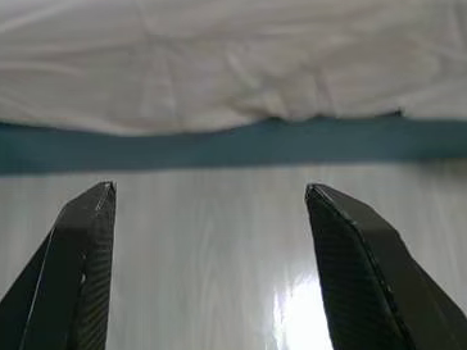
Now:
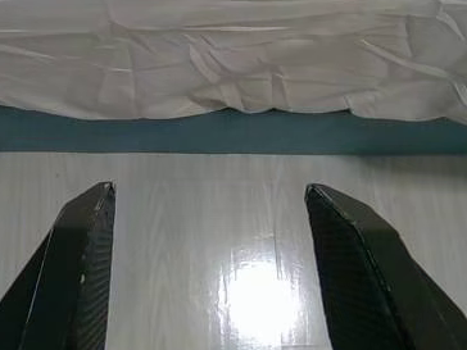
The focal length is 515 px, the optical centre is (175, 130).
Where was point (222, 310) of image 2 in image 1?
[278, 330]
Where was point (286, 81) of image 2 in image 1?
[331, 84]
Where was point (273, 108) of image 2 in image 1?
[319, 114]
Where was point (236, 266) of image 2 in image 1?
[291, 282]
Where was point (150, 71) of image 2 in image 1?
[189, 81]
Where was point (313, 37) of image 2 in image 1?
[355, 34]
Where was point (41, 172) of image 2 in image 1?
hidden
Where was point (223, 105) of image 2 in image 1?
[267, 114]
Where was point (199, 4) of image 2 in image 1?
[233, 8]
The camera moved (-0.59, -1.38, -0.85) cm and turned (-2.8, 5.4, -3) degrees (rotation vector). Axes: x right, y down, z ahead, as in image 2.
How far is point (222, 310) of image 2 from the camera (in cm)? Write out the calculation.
Same point in image 1: (278, 330)
Lens distortion: small
With the camera's turn undone = (278, 330) rotated by (2.8, -5.4, 3) degrees = (217, 303)
Parallax in y = 303 − 310 = -7 px, too small to triangulate
Estimated depth ≈ 72.8 cm
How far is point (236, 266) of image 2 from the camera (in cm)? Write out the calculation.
Same point in image 1: (291, 282)
Lens distortion: small
With the camera's turn undone = (291, 282) rotated by (2.8, -5.4, 3) degrees = (233, 257)
Parallax in y = 257 − 266 = -9 px, too small to triangulate
Estimated depth ≈ 74.7 cm
